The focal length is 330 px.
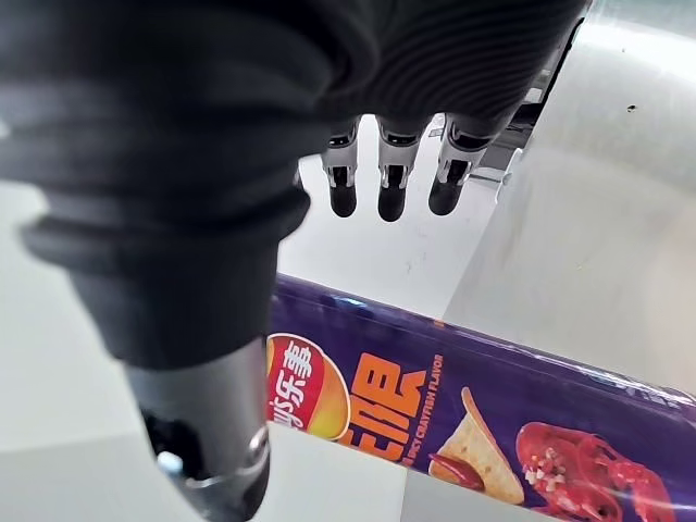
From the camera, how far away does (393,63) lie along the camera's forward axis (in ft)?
0.220

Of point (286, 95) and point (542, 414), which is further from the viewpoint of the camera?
point (542, 414)

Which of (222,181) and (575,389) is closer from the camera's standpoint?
(222,181)

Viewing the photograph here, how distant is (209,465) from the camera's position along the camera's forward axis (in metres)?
0.073

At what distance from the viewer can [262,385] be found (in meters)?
0.076

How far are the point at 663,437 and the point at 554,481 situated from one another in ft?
0.139

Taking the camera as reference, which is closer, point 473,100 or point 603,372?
point 473,100

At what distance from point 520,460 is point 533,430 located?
0.47 inches

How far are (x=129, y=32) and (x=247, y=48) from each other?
13 mm

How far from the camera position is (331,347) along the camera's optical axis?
0.127m

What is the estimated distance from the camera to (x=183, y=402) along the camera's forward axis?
2.57 inches

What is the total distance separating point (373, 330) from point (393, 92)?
0.082 meters

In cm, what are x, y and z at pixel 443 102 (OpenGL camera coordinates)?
(2.5, 4.1, -7.8)

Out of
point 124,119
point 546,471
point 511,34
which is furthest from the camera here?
point 546,471

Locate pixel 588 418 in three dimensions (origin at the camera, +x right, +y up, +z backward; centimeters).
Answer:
(9.0, -5.2, -11.8)

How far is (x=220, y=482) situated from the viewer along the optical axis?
0.076 m

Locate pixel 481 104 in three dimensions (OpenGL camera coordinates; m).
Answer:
(0.035, 0.041, -0.081)

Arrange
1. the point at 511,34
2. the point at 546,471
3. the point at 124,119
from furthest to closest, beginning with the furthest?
the point at 546,471 → the point at 511,34 → the point at 124,119

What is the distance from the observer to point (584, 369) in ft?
0.413

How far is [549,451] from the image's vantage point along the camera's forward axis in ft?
0.385

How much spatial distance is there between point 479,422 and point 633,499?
0.194 feet

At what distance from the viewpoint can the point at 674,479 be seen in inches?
4.41
